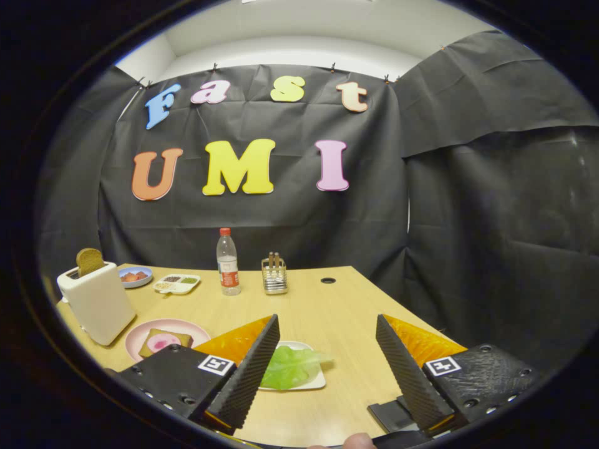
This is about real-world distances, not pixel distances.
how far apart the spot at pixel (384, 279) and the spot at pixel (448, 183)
Around 0.683 m
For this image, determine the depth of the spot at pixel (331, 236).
Around 1.046 m
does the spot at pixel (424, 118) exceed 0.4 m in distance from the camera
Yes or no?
Yes
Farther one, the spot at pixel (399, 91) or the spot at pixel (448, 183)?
The spot at pixel (399, 91)
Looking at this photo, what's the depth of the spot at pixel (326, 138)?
Around 1.001 m
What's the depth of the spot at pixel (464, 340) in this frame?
Around 0.473 m
